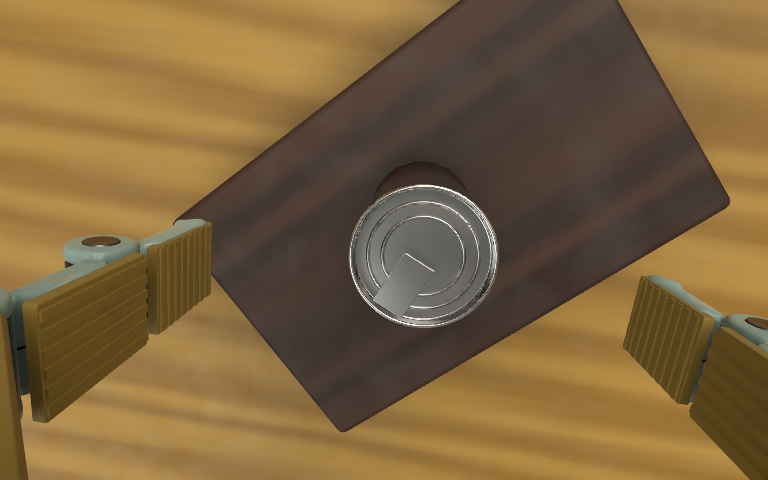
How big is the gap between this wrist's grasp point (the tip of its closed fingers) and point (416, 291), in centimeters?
1.3

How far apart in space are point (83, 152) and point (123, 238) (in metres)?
0.260

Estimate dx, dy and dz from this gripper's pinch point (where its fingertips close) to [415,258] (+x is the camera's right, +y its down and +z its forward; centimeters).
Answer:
(-0.2, -1.1, -1.3)

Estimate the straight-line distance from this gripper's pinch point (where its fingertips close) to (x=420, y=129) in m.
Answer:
0.105

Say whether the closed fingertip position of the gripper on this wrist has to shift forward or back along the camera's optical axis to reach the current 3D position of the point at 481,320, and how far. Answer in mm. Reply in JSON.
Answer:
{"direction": "forward", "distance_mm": 93}

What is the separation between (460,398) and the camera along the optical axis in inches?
15.60

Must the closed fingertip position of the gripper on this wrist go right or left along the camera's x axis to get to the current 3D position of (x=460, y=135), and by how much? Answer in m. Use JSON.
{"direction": "right", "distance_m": 0.029}

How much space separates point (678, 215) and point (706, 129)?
0.106 meters

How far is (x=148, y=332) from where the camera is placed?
0.516 feet

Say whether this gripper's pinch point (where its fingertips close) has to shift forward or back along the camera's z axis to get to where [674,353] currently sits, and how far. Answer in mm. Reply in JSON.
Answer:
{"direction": "back", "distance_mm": 36}

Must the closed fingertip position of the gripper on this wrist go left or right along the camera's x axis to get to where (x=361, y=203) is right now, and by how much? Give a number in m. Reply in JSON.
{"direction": "left", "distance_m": 0.028}

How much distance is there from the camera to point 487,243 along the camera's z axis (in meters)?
0.182

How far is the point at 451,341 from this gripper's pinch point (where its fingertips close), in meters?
0.112

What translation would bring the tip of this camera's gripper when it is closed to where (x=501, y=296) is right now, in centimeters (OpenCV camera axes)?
(5.7, 1.6, 8.9)

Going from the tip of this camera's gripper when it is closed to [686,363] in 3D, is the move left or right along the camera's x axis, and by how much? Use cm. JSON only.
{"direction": "right", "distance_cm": 8.6}

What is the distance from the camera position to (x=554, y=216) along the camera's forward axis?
27.3cm

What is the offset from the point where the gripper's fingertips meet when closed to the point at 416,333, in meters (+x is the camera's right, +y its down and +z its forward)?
(0.006, 0.040, 0.099)

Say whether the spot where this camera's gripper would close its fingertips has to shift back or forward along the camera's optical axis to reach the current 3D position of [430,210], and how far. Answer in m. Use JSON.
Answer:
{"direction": "back", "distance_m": 0.019}

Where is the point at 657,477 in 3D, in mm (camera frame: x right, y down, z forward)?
(233, 202, 402)

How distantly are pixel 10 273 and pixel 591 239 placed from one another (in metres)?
0.451
